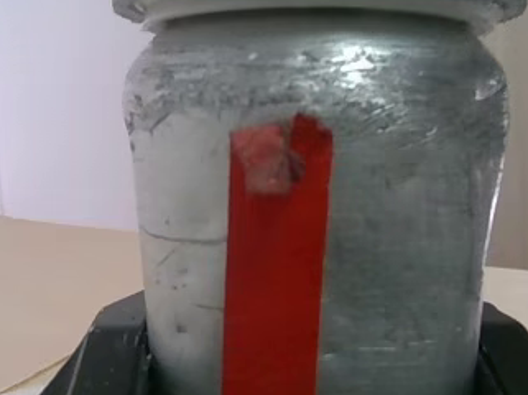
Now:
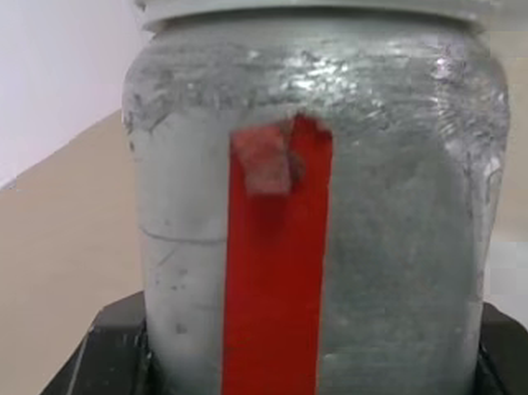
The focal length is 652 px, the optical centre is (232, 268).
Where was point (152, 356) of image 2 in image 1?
on the gripper
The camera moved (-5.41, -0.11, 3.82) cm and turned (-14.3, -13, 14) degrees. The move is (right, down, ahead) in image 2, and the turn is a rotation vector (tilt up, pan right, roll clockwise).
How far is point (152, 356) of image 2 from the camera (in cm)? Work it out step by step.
Match in image 1: it moves with the camera, so can't triangulate
Depth by eye ~ 7.4 cm
